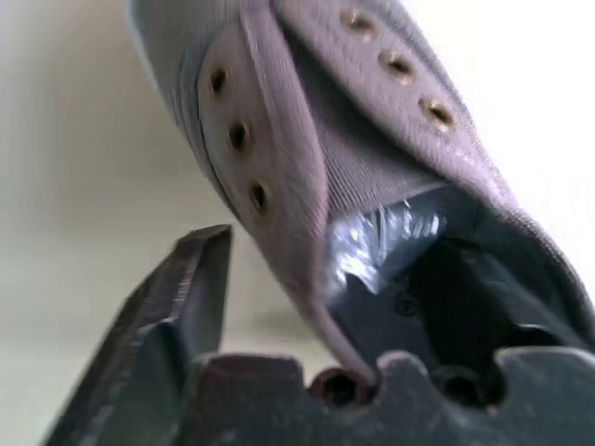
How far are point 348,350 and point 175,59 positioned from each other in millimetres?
73

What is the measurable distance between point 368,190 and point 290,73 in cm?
2.6

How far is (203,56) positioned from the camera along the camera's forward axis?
0.257 ft

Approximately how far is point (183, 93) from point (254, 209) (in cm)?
3.6

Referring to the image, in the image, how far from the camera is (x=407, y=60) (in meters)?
0.072

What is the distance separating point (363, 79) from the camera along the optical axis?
2.61 inches

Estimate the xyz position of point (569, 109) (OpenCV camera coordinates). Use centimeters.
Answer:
(8.6, -3.5, 11.2)

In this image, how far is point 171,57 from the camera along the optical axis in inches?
3.30

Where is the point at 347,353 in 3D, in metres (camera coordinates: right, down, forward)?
(0.010, 0.024, 0.067)

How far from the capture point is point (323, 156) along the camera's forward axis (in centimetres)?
6.4

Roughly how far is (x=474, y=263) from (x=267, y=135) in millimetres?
52

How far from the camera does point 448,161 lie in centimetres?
6.5

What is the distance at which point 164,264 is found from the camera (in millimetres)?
76

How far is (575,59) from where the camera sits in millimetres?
113

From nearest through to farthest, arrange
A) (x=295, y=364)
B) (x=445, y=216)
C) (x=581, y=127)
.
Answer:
(x=295, y=364) → (x=445, y=216) → (x=581, y=127)

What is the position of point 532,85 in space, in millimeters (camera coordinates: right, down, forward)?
(74, -43, 113)

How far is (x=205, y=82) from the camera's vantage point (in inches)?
3.11

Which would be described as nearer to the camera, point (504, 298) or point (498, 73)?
point (504, 298)

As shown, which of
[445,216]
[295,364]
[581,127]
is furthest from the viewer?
[581,127]

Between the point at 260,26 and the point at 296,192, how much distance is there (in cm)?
3.4

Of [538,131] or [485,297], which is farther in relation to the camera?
[538,131]

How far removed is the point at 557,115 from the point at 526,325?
82mm

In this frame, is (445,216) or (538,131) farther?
(538,131)
